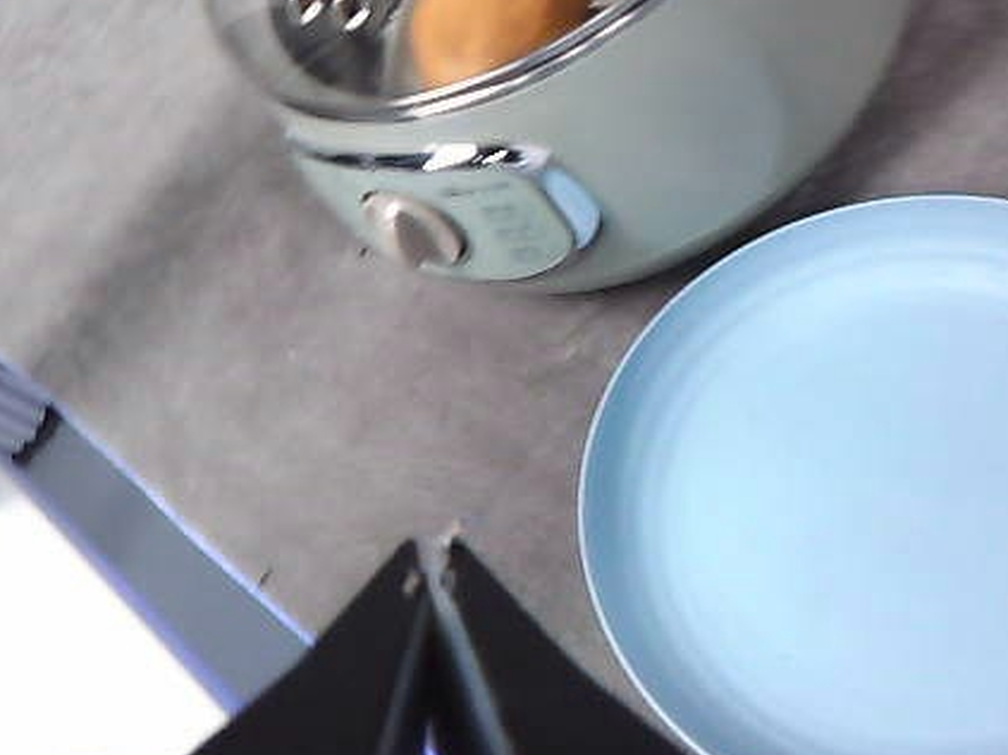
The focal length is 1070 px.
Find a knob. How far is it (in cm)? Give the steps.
Pixel: (416, 232)
Edge pixels: (360, 206), (458, 255)
Size in pixels = sqrt((458 - 360)**2 + (255 - 206)**2) = 110 px
True size ~ 3.9 cm
Depth = focal length * true size / size in pixels = 1070 * 3.9 / 110 = 37.9 cm
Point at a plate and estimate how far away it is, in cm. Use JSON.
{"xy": [877, 500], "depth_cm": 34.5}
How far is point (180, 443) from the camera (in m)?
0.52
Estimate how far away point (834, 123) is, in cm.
37.4
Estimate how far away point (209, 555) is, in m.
0.48
